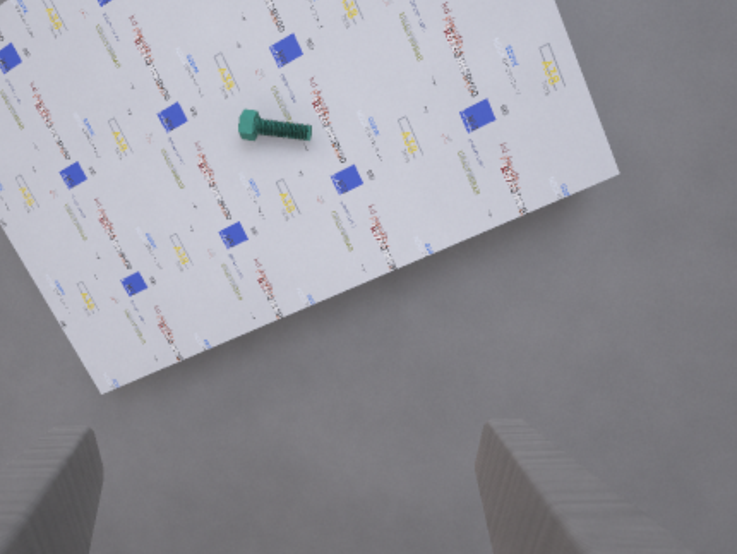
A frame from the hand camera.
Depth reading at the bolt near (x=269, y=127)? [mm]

about 210 mm

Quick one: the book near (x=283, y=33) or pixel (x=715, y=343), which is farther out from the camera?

pixel (x=715, y=343)

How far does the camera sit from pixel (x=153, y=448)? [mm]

about 292 mm

